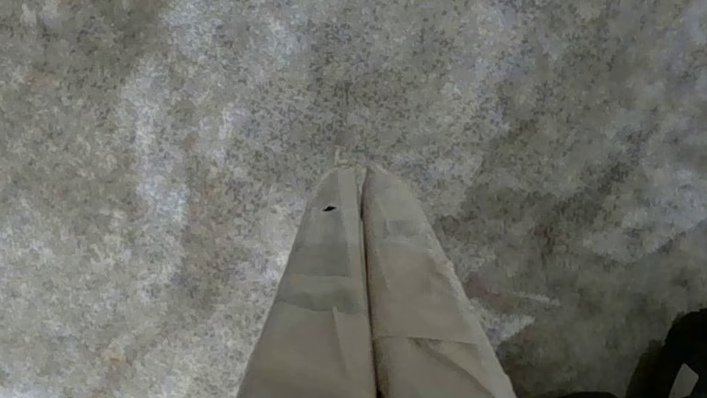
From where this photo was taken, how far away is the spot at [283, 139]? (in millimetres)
Roughly 463mm
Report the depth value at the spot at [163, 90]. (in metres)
Roughly 0.448m
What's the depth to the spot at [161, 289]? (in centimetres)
Roughly 48.8cm
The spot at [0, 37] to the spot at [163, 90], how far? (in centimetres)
Roughly 12.9cm
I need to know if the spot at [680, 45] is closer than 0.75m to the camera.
Yes
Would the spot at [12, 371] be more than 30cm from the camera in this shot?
Yes
